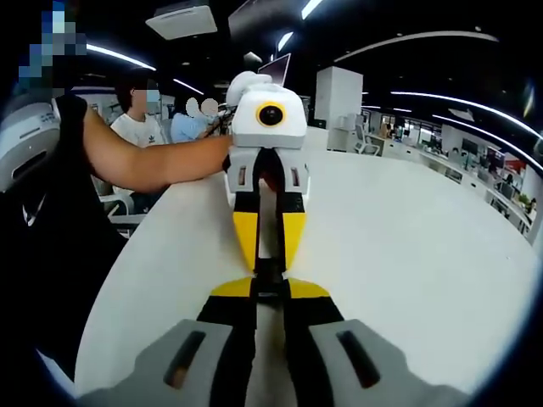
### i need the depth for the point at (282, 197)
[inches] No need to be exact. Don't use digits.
seven inches

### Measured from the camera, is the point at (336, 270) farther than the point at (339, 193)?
no

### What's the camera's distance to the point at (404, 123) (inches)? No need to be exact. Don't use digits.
one hundred fifty-two inches

